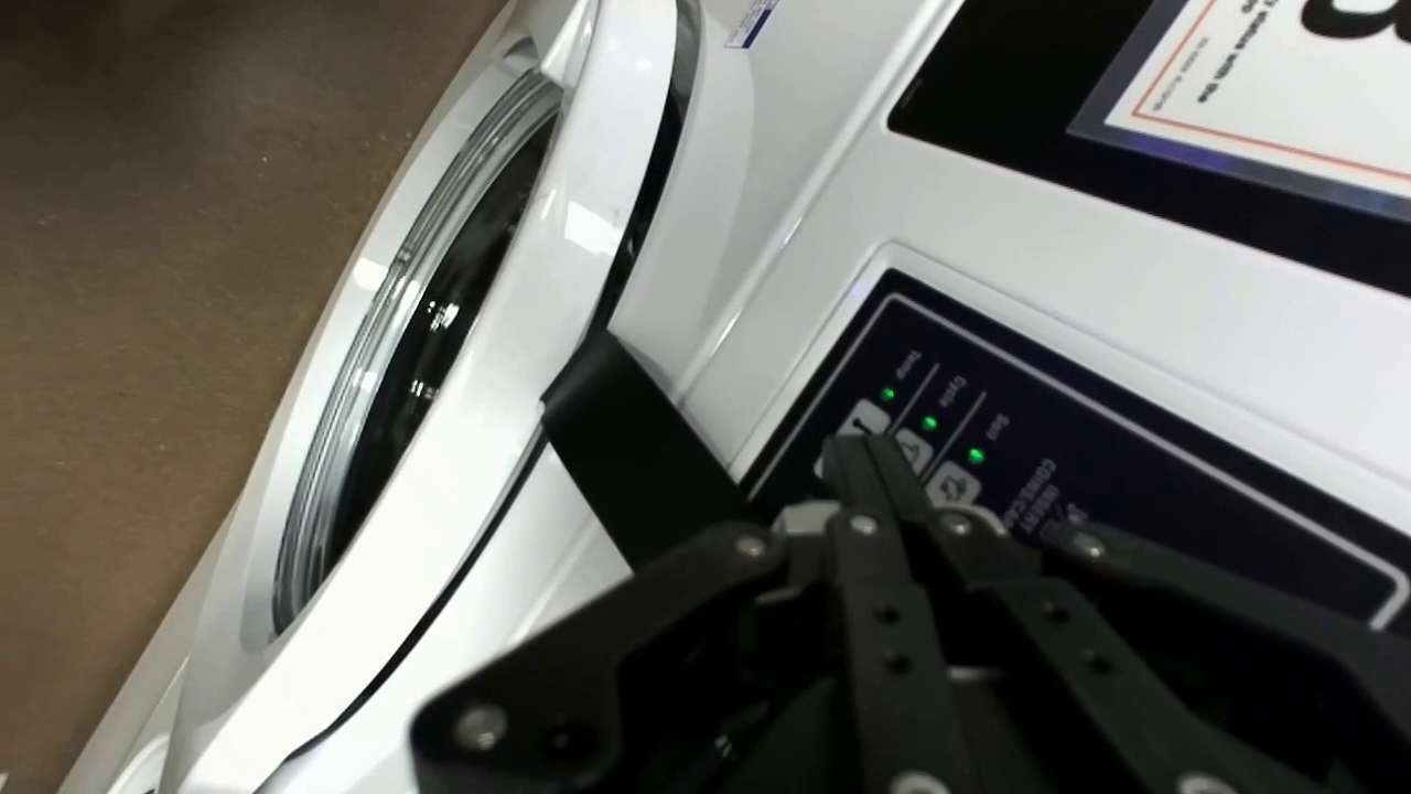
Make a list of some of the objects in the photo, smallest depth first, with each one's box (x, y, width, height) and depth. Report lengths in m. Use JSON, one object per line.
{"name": "white washing machine", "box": [163, 0, 1248, 792], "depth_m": 0.212}
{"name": "white washing machine", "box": [64, 0, 852, 794], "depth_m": 0.328}

